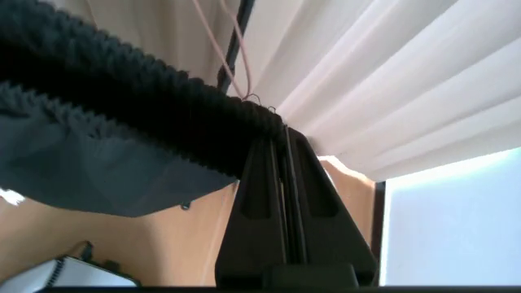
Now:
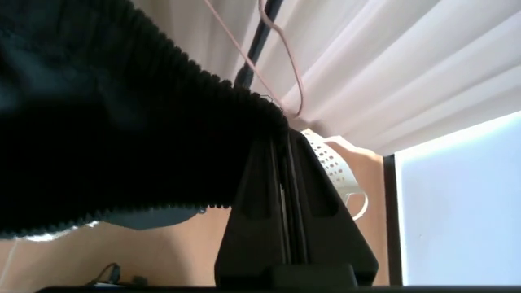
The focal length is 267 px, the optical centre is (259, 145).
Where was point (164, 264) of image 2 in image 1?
[138, 254]
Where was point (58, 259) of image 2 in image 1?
[37, 231]
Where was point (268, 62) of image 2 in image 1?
[266, 70]
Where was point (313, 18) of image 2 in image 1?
[308, 32]
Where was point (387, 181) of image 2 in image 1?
[376, 208]
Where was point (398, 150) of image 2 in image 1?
[391, 177]
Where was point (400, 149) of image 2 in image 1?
[393, 176]
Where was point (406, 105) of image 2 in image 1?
[397, 131]
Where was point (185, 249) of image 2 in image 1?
[162, 242]
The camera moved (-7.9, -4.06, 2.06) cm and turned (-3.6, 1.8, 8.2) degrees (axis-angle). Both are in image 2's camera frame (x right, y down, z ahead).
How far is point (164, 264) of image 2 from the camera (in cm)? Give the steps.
Match in image 1: (138, 254)
Lens distortion: small
Without the rotation = (138, 254) rotated by (3.6, -1.8, -8.2) degrees = (147, 253)
Parallax in x = 147 - 164 = -17 px
Pixels from centre = 147 - 259 = -112 px
Depth = (focal length * move right - pixels from centre * move ahead) / parallax = (267 * (-7.9) - (-112) * 2.06) / (-17) = (-2109.3 - (-230.72)) / (-17) = -1878.58 / (-17) = 110.5 cm
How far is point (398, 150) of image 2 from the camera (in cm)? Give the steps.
Match in image 1: (391, 177)
Lens distortion: small
Without the rotation = (391, 177) rotated by (3.6, -1.8, -8.2) degrees = (382, 142)
Parallax in x = 382 - 398 = -16 px
Pixels from centre = 382 - 259 = 123 px
Depth = (focal length * move right - pixels from centre * move ahead) / parallax = (267 * (-7.9) - 123 * 2.06) / (-16) = (-2109.3 - 253.38) / (-16) = -2362.68 / (-16) = 147.7 cm
